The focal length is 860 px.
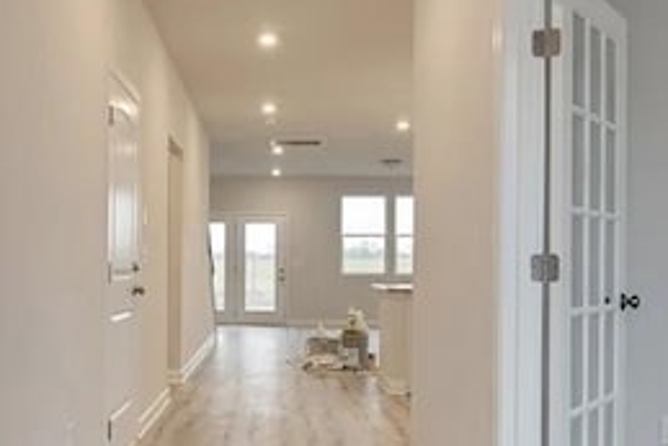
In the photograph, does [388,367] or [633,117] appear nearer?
[633,117]

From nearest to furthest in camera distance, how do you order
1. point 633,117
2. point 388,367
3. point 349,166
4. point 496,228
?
point 496,228 → point 633,117 → point 388,367 → point 349,166

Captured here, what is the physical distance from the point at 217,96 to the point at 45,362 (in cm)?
541

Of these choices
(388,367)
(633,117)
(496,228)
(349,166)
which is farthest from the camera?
(349,166)

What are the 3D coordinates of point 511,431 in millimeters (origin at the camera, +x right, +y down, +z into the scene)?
(544, 654, 2707)

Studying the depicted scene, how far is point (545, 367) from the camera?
2729 mm

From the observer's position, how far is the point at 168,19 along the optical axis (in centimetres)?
558

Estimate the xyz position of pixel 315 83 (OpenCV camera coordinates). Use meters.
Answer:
(-0.18, -1.19, 7.53)

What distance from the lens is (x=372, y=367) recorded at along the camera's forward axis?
8.68 metres

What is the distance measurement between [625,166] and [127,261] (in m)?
2.54

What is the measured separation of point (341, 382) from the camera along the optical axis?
761 cm

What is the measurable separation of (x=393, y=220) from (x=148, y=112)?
958 centimetres

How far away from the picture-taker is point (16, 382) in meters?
2.53

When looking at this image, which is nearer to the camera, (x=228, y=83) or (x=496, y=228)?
(x=496, y=228)

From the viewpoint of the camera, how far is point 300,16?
5.54 m

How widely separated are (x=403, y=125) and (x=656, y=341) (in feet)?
20.9

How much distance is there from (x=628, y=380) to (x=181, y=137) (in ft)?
15.1

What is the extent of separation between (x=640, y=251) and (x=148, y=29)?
3.22 metres

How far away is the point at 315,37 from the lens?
19.7 ft

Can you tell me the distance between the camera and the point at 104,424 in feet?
12.7

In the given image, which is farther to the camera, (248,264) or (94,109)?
(248,264)

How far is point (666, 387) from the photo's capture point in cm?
367

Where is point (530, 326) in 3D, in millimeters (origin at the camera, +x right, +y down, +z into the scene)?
(597, 325, 2727)
